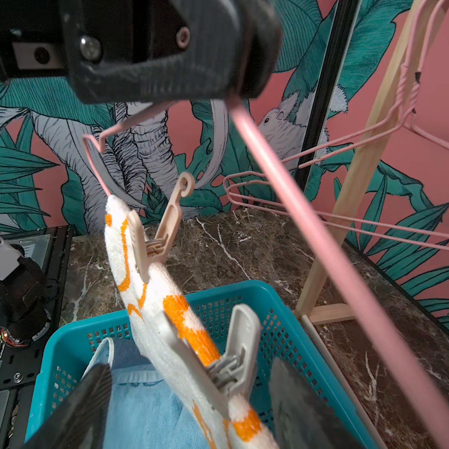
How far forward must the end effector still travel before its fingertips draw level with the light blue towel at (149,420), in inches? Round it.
About 5 in along the axis.

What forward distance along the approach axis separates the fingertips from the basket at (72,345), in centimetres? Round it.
I'd say 19 cm.

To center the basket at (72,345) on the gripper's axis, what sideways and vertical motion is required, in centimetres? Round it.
In the gripper frame, pointing the fingers straight at the basket at (72,345) calls for a shift of 17 cm to the left and 21 cm down.

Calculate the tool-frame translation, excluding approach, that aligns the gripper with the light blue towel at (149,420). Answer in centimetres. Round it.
It's 5 cm to the left and 27 cm down.

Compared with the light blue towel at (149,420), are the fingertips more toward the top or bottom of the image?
The fingertips are nearer the top of the image than the light blue towel at (149,420).

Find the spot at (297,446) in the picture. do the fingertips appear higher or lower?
In the picture, the fingertips appear higher than the spot at (297,446).

